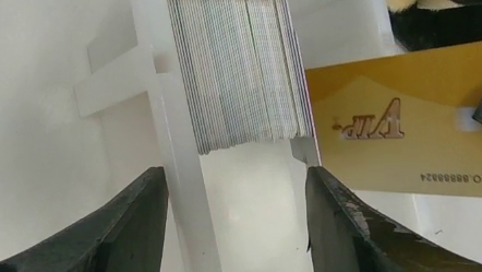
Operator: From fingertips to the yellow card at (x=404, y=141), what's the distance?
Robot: About 7.0 cm
